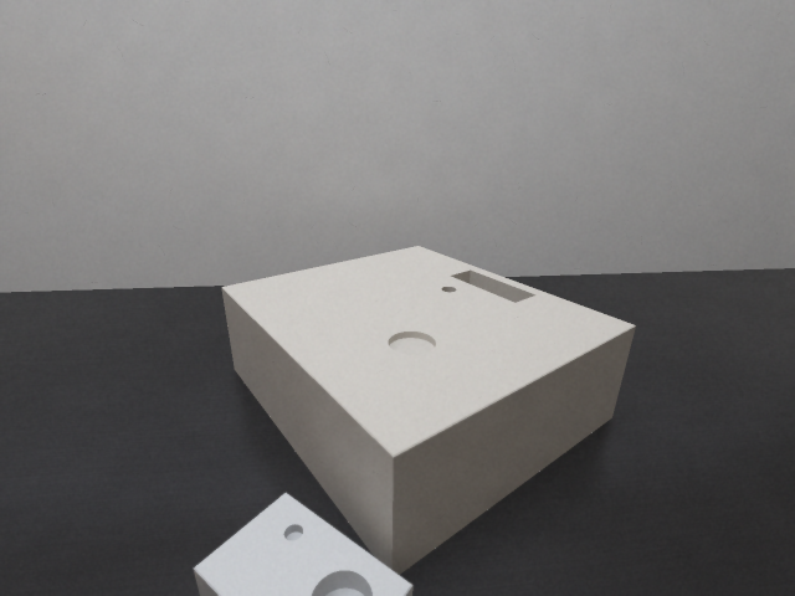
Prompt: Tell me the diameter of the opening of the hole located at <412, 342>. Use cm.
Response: 2.5

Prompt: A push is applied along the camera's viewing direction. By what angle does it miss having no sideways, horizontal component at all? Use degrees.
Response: 67

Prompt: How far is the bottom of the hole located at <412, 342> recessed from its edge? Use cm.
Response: 0.4

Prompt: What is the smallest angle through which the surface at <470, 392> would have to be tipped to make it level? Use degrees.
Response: 0

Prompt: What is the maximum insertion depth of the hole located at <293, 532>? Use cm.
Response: 0.5

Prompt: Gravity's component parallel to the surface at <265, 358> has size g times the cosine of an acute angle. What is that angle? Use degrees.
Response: 0

